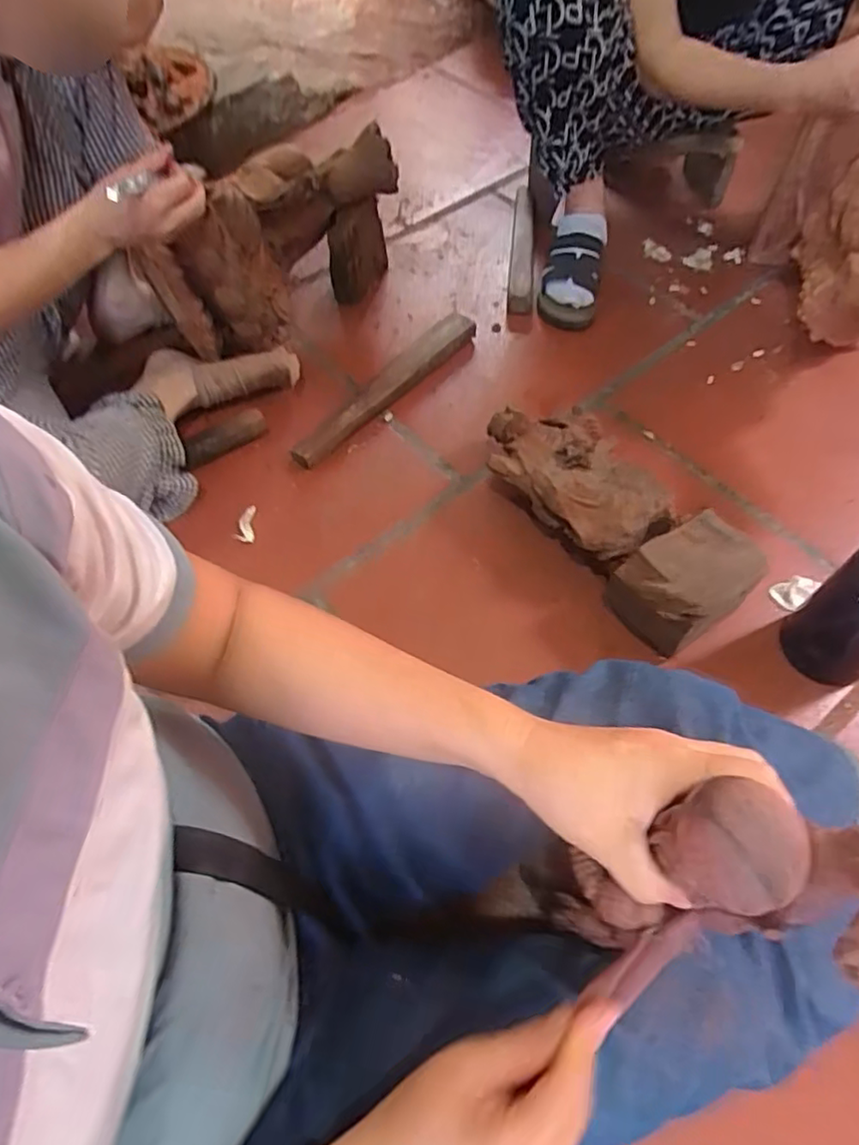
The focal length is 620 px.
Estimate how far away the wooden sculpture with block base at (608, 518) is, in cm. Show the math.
Opposite edges: (507, 408), (722, 621)
Actual size ≈ 37.5 cm
Apparent size = √((722 - 507)² + (621 - 408)²) = 303 px
Depth = focal length × actual size / apparent size = 620 × 37.5 / 303 = 76.7 cm
